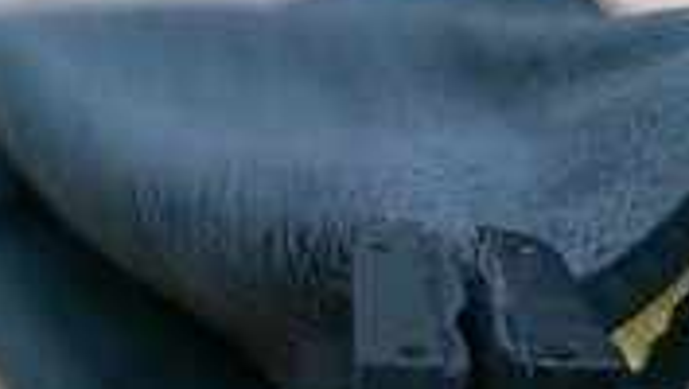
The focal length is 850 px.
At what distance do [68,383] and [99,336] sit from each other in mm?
12

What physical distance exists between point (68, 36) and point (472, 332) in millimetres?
125

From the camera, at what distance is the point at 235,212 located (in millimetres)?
148

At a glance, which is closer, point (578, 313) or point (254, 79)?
point (578, 313)

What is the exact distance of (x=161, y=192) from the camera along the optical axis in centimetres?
15.4

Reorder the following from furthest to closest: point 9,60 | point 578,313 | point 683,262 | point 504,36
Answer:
1. point 504,36
2. point 9,60
3. point 683,262
4. point 578,313

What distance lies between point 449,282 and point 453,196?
49mm

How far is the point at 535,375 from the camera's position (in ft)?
0.250

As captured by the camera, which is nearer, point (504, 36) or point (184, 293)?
point (184, 293)

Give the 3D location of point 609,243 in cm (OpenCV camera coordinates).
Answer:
(4.3, 0.8, 13.7)

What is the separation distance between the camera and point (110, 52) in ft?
0.609

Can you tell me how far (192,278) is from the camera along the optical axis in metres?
0.151

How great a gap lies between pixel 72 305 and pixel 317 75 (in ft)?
0.245

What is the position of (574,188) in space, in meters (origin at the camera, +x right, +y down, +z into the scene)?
(0.042, -0.001, 0.154)

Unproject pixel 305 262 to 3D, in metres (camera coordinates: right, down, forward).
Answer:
(-0.006, 0.011, 0.138)

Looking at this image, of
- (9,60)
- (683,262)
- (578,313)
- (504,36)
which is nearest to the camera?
(578,313)

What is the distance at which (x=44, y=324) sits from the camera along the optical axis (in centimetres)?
16.8

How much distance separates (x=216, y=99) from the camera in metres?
0.184

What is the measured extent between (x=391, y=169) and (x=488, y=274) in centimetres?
6.2

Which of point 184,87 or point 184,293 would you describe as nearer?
point 184,293

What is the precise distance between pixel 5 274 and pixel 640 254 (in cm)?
12.3

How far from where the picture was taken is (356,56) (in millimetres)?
206

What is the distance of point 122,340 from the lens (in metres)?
0.169
